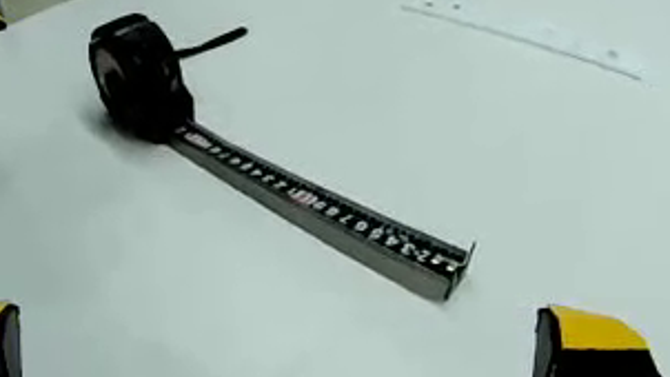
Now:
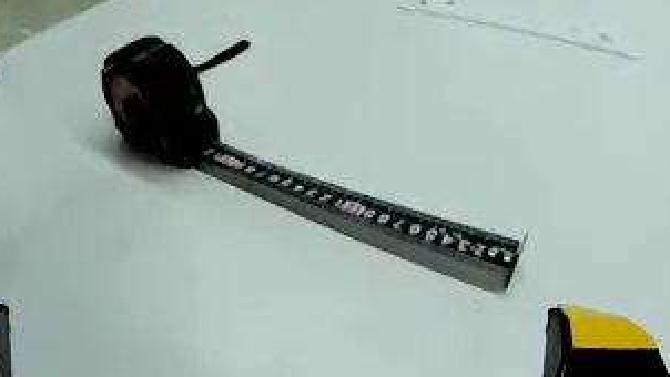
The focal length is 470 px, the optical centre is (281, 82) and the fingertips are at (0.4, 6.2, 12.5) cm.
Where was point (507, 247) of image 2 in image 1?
[453, 256]
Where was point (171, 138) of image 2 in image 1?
[142, 112]
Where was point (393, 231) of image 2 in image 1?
[340, 226]
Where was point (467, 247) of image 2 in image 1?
[410, 251]
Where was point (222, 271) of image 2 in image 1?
[170, 245]
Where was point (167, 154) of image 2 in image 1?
[141, 128]
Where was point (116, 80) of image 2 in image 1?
[100, 53]
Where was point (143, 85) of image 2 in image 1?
[121, 59]
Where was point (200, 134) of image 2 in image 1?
[174, 111]
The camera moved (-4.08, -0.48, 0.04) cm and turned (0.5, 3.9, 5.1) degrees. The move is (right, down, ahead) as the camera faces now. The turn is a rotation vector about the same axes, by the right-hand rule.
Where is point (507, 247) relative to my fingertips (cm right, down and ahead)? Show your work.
In image 1: (453, 256)
Lens distortion: too large to triangulate
Estimated depth ~ 22.0 cm
Right of the camera ~ 12.1 cm
Down from the camera ~ 8.8 cm
Offset = (right, down, depth) - fingertips = (12.1, 8.8, 22.0) - (0.4, 6.2, 12.5) = (11.7, 2.6, 9.5) cm
Between the fingers? no
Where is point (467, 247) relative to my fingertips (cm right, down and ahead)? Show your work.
In image 1: (410, 251)
Lens distortion: too large to triangulate
Estimated depth ~ 23.0 cm
Right of the camera ~ 10.1 cm
Down from the camera ~ 9.0 cm
Offset = (right, down, depth) - fingertips = (10.1, 9.0, 23.0) - (0.4, 6.2, 12.5) = (9.7, 2.8, 10.5) cm
Between the fingers? no
